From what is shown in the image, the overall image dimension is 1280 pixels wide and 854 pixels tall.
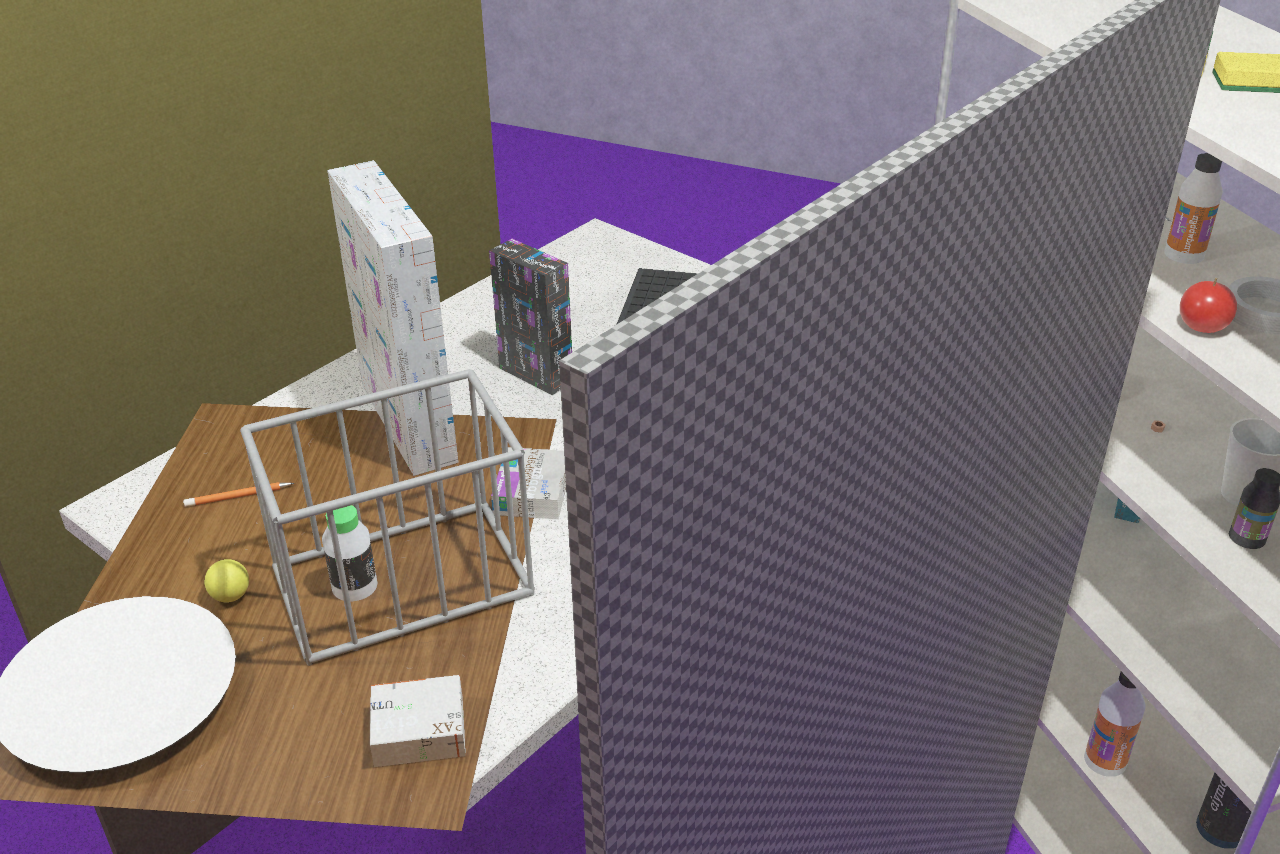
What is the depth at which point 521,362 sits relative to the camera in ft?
5.375

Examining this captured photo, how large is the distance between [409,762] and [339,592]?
23.0cm

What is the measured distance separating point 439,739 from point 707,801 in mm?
253

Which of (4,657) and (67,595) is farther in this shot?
(4,657)

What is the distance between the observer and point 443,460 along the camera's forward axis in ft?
4.959

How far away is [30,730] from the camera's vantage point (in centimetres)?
119.8

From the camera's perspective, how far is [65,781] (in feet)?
3.828

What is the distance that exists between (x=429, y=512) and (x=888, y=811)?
634mm

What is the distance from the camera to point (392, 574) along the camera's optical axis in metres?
1.254

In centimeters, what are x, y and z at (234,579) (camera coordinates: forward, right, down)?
(132.2, -40.2, 15.1)

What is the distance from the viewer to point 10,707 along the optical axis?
1.213 meters

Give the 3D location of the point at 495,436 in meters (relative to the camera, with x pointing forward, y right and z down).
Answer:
(1.563, -0.169, 0.011)

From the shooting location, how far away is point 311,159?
182.9 centimetres

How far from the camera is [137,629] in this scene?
4.271ft

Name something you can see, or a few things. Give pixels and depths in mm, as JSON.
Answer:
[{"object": "bottle", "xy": [351, 554], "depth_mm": 1308}, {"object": "box", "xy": [531, 313], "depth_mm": 1578}]

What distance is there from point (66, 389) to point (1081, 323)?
1211mm

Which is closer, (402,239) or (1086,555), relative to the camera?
(402,239)

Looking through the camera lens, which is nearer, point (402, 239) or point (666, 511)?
point (666, 511)
